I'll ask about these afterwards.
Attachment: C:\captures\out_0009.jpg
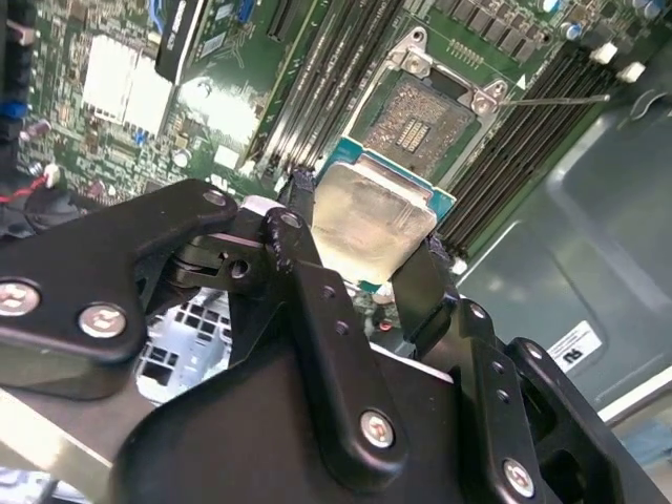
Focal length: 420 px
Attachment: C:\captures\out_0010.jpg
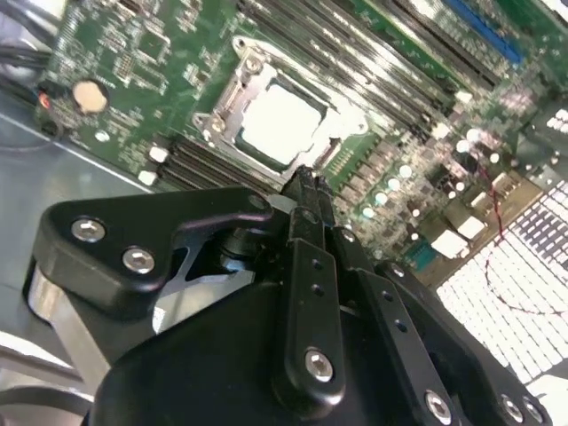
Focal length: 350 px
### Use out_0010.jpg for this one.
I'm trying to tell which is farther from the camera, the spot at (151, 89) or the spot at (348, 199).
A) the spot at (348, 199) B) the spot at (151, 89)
A)

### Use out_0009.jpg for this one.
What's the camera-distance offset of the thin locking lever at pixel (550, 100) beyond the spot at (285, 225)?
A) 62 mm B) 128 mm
B)

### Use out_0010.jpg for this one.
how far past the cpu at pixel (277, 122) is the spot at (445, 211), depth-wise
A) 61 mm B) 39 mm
B)

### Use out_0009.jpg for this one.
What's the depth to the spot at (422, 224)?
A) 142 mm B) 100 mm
A)

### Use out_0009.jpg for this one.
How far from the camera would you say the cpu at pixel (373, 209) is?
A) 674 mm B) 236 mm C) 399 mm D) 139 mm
D)

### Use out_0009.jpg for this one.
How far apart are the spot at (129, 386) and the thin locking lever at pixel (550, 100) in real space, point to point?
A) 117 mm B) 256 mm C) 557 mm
B)

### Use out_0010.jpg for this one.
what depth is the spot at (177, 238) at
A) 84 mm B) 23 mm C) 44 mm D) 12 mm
A)

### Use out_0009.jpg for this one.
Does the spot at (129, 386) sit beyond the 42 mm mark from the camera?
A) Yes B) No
A)

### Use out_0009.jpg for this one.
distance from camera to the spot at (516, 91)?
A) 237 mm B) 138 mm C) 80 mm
A)

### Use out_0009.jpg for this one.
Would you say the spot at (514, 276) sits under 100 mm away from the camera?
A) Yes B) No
B)

